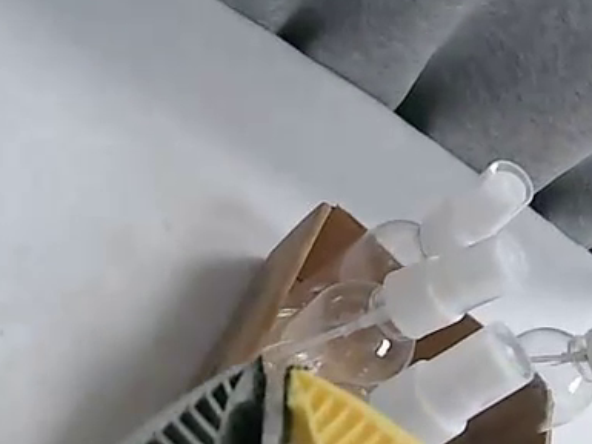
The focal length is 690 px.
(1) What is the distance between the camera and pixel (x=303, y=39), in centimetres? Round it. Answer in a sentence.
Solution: Looking through the camera, pixel (x=303, y=39) is about 44cm away.
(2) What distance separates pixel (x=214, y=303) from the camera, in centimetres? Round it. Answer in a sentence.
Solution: Pixel (x=214, y=303) is at a depth of 31cm.
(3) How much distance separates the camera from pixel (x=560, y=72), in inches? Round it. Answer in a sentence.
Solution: Looking through the camera, pixel (x=560, y=72) is about 16in away.
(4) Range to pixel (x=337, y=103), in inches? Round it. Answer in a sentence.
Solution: The camera is separated from pixel (x=337, y=103) by 17in.
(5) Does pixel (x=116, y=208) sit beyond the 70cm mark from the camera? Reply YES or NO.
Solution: NO
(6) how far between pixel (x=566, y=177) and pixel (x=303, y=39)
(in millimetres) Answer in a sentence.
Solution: The estimated distance from pixel (x=303, y=39) to pixel (x=566, y=177) is 202mm.
